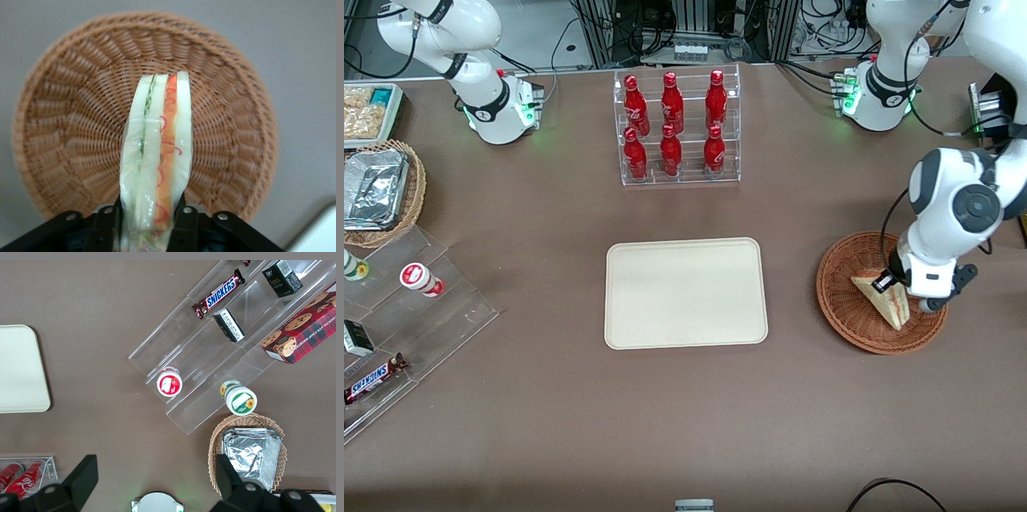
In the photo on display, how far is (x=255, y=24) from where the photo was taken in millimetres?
249

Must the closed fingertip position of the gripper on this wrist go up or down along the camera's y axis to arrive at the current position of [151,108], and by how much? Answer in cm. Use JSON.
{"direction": "up", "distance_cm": 6.9}

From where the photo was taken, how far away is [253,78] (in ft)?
0.665

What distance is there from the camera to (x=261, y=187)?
0.224m

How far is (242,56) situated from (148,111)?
113mm

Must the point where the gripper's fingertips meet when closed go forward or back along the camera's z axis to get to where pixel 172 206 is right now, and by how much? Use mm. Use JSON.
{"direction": "back", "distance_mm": 34}

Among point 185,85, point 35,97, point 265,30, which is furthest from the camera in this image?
point 265,30

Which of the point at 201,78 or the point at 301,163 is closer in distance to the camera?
the point at 201,78

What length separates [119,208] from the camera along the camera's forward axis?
0.124 m

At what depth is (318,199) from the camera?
0.290 m

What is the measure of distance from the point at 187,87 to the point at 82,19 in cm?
17.8

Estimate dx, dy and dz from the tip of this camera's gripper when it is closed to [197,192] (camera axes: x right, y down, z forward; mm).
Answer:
(50, 35, 112)

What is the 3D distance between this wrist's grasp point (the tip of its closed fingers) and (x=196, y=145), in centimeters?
11.2

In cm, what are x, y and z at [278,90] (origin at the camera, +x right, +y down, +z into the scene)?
(14.1, -5.0, 26.3)

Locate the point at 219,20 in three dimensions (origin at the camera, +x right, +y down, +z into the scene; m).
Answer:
(0.062, -0.133, 0.249)

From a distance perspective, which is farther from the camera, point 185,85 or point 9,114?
point 9,114

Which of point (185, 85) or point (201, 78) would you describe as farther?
point (201, 78)

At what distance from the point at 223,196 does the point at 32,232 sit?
0.703ft

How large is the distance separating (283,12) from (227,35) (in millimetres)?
70

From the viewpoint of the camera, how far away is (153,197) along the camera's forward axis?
0.130 meters

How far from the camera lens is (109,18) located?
0.196 meters

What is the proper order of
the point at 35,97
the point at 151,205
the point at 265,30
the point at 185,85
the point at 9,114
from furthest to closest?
the point at 9,114 > the point at 265,30 > the point at 35,97 > the point at 185,85 > the point at 151,205

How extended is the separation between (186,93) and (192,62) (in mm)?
80

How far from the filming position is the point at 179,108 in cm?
16.0

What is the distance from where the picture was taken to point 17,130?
222 millimetres

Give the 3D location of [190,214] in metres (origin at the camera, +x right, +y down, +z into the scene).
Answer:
(0.012, 0.047, 0.112)

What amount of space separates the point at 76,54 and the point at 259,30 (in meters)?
0.217
